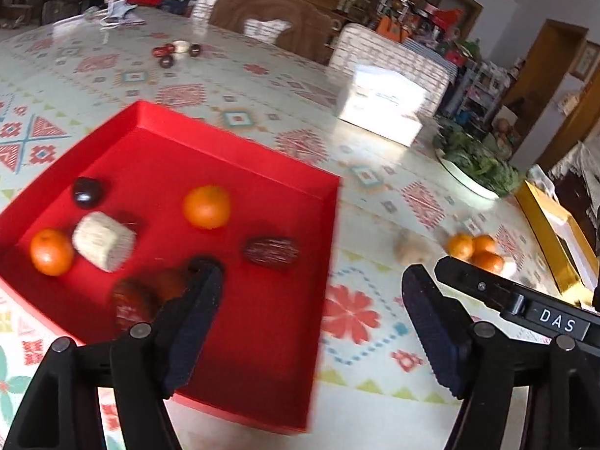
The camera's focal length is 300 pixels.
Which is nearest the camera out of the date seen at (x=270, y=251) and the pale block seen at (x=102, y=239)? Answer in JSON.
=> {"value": "pale block"}
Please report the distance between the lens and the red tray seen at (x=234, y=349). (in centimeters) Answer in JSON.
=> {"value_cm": 16.9}
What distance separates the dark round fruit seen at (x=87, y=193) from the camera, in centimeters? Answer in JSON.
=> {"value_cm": 18.5}
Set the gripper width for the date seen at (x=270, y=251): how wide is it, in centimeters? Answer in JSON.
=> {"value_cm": 2.3}
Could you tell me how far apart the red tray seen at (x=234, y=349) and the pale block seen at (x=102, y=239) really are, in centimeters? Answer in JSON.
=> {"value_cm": 10.9}
